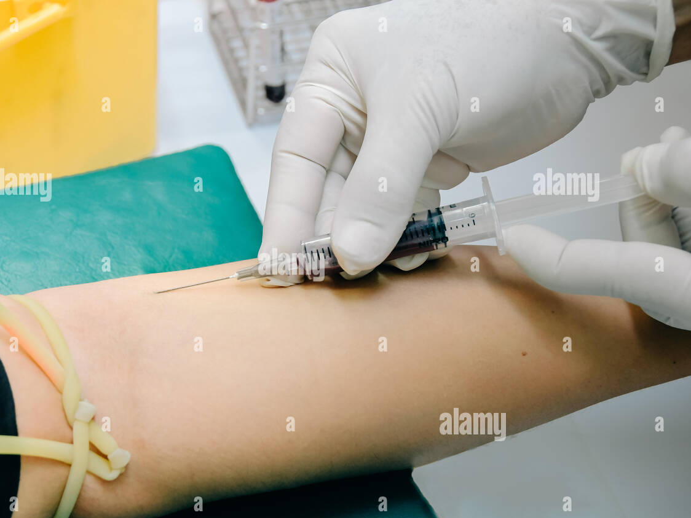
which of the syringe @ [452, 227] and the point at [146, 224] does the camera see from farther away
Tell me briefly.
It's the point at [146, 224].
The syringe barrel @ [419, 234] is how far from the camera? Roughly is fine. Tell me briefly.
36 centimetres.
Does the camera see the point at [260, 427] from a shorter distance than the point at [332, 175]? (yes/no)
yes
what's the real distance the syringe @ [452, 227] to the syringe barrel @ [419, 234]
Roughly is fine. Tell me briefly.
Roughly 1 centimetre.
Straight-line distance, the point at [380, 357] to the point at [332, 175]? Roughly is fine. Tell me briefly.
approx 9 centimetres
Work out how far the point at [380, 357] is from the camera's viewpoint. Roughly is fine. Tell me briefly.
It's about 35 centimetres away.
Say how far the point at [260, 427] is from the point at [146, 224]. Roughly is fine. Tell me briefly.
13 centimetres or so.
